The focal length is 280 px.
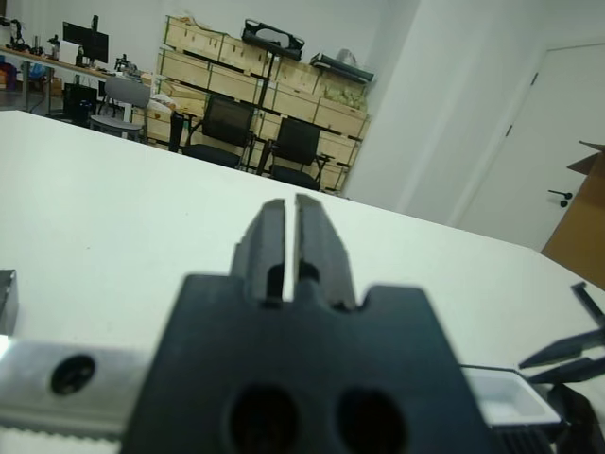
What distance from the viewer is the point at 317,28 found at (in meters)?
2.883

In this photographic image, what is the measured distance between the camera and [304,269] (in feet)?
0.243

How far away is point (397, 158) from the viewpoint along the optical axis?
8.695 ft

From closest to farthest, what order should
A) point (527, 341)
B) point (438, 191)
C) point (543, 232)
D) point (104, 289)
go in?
point (104, 289) → point (527, 341) → point (543, 232) → point (438, 191)

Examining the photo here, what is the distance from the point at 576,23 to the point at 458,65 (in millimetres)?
761

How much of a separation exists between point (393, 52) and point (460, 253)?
2547 millimetres

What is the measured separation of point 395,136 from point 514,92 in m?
0.931

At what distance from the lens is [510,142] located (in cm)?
214.8

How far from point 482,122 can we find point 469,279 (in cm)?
245.4

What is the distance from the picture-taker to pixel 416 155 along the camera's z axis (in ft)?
8.374

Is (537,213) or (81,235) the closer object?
(81,235)

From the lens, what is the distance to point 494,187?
2.178 metres

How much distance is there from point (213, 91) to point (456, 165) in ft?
8.102

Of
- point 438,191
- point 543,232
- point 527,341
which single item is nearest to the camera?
point 527,341

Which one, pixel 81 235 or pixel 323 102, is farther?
pixel 323 102

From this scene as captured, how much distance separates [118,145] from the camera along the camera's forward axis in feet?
1.956

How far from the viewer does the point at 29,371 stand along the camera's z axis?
0.050 m

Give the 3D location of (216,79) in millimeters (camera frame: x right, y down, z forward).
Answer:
(-732, -1553, 2919)

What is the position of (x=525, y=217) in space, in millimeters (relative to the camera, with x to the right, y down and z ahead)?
(1652, -77, 1910)

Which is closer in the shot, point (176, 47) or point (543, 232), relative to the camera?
point (543, 232)

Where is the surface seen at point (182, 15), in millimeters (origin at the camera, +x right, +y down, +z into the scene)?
(-1046, -2159, 2809)

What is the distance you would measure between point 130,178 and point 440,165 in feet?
8.583

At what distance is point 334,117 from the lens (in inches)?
112.54
